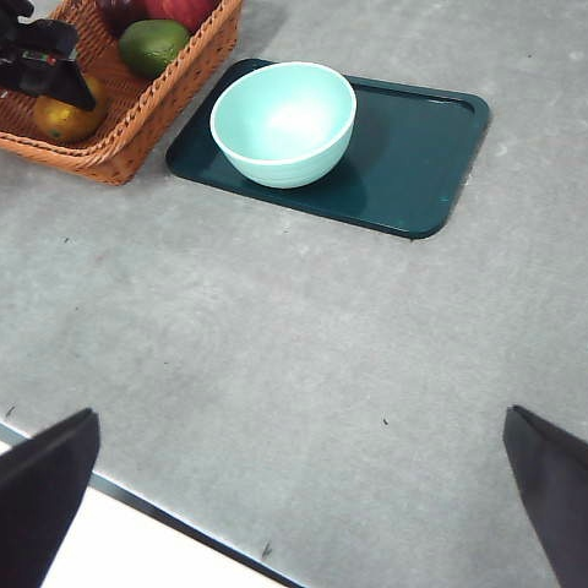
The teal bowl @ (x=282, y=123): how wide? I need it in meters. About 0.120m.
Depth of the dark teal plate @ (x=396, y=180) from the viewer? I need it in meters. About 0.465m.
